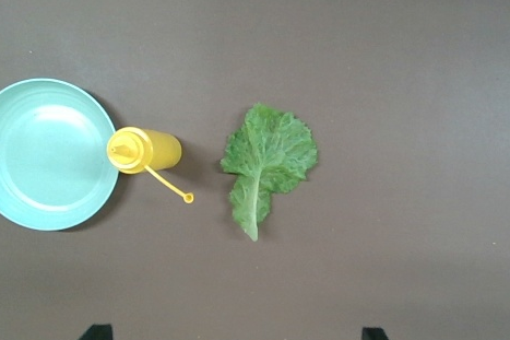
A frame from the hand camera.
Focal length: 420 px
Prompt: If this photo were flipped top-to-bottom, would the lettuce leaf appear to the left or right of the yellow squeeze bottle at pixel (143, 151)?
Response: Right

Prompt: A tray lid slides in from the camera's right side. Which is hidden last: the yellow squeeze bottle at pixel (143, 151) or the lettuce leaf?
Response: The yellow squeeze bottle

